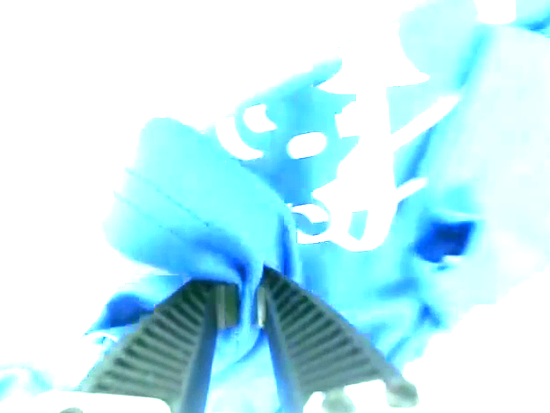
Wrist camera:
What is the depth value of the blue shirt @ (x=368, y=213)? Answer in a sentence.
The camera is separated from the blue shirt @ (x=368, y=213) by 14.1 cm.
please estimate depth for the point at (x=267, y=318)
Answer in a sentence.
In camera coordinates, the point at (x=267, y=318) has a depth of 10.9 cm.
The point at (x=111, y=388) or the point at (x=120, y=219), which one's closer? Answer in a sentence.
Between the point at (x=120, y=219) and the point at (x=111, y=388), the one closer to the camera is the point at (x=111, y=388).
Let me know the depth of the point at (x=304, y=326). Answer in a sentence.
From the viewpoint of this photo, the point at (x=304, y=326) is 9.6 cm away.
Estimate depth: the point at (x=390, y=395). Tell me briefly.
The point at (x=390, y=395) sits 7.7 cm from the camera.
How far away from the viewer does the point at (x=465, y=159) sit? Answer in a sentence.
The z-distance from the camera to the point at (x=465, y=159) is 12.9 cm.
